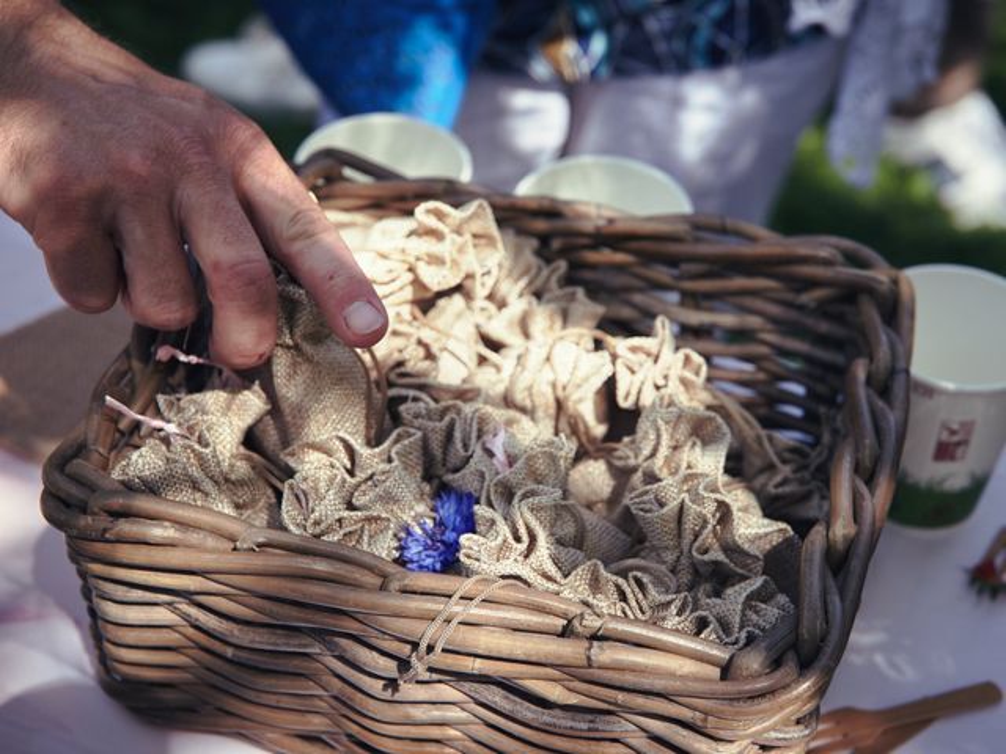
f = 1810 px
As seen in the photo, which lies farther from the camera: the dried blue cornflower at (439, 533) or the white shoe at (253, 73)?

The white shoe, it's more distant.

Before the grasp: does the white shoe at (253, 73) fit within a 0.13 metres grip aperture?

yes

